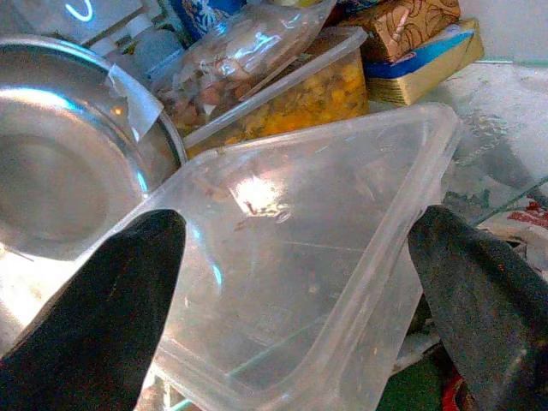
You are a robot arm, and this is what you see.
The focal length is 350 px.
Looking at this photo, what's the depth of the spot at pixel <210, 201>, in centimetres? 22.9 centimetres.
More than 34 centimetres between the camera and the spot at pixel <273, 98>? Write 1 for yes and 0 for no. 0
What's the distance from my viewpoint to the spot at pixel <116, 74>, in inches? 7.9 inches.
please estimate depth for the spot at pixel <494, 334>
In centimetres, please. 6.4 centimetres.
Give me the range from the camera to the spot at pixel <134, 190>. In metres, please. 0.223 metres.
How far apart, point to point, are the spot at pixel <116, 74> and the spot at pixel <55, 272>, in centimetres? 15.7 centimetres.
